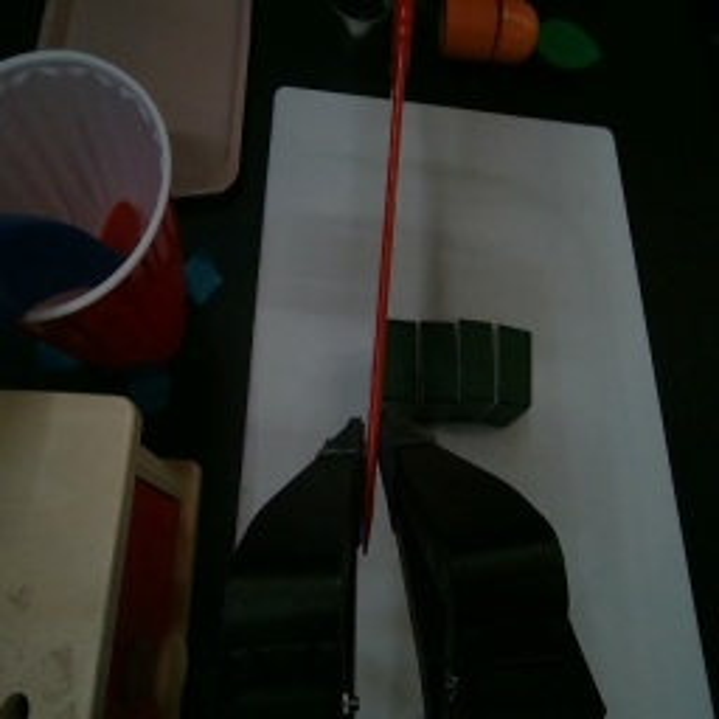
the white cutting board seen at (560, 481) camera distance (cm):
26
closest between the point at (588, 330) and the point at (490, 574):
point at (490, 574)
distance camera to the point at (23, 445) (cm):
17
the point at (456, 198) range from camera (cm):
33
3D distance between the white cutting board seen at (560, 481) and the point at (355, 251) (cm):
18
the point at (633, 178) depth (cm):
35
